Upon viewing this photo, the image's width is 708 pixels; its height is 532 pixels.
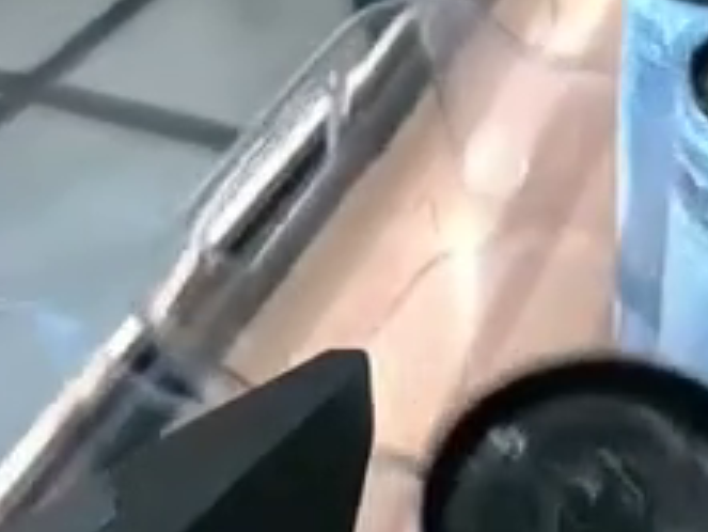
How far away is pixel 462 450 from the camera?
6.12 inches

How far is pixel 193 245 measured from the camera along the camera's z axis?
1.405 feet

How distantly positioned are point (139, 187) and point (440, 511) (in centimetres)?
175.5

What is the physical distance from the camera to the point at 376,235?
1.419ft

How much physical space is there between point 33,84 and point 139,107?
0.817 feet

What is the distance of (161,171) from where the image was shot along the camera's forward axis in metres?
1.876

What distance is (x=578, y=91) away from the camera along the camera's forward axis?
18.88 inches

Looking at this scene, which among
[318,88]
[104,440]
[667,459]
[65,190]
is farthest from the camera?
[65,190]

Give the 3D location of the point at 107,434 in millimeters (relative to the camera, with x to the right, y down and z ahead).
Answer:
(-80, 56, 376)

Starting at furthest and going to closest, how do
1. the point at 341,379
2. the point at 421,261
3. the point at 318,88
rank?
the point at 318,88 > the point at 421,261 > the point at 341,379

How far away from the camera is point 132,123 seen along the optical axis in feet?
6.560

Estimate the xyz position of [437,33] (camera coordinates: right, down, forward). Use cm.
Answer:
(4.2, -11.6, 51.9)

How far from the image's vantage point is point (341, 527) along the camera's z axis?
0.327ft

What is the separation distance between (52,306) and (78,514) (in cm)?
166.8

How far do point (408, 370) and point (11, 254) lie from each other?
152.4 centimetres

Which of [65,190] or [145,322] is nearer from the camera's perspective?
[145,322]

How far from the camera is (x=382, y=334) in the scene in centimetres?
39.3

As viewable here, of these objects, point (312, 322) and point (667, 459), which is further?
point (312, 322)

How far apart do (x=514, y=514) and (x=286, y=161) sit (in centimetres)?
31.9

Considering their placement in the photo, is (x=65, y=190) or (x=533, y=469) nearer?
(x=533, y=469)

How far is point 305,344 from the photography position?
39.7 centimetres

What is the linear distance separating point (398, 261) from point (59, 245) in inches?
57.04

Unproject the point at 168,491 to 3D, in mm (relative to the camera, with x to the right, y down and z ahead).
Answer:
(-12, 16, 78)
